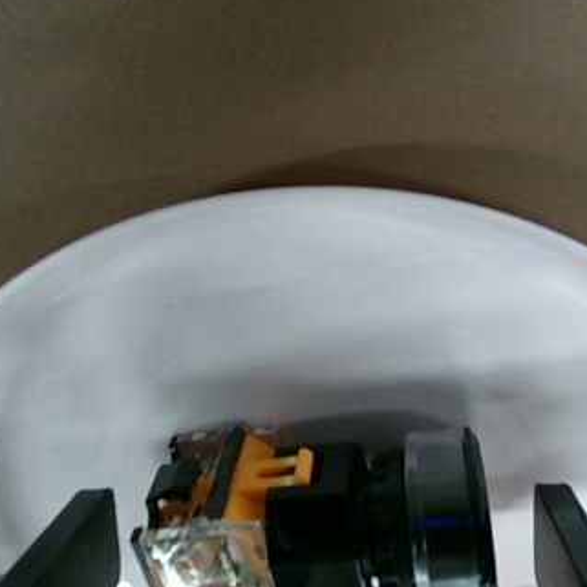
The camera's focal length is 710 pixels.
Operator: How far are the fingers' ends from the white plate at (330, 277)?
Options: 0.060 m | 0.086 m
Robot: 0.060 m
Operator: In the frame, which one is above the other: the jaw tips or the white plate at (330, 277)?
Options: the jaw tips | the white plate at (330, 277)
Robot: the white plate at (330, 277)
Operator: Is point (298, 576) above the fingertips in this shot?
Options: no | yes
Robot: no
